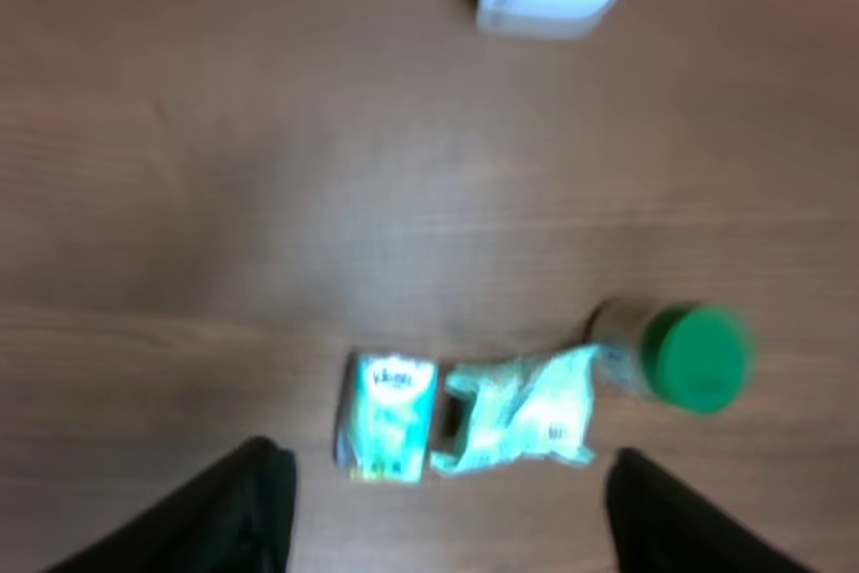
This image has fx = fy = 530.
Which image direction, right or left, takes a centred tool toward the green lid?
Right

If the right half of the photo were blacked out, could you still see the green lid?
No

